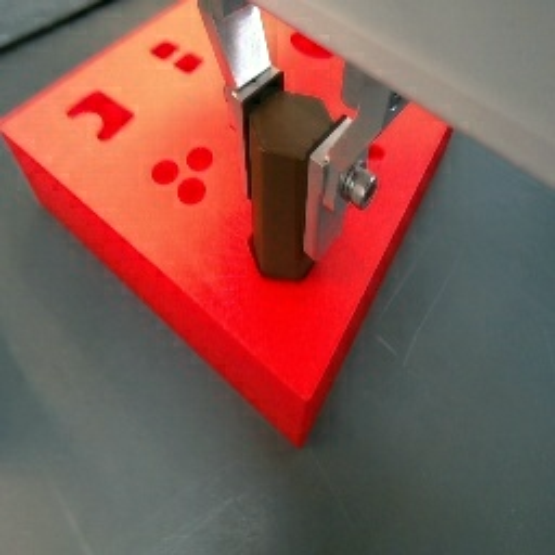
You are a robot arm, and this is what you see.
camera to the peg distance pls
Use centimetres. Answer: 12.7 centimetres.
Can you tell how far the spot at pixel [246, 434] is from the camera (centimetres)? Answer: 18.0 centimetres.
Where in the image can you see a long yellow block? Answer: I don't see any long yellow block in this image.
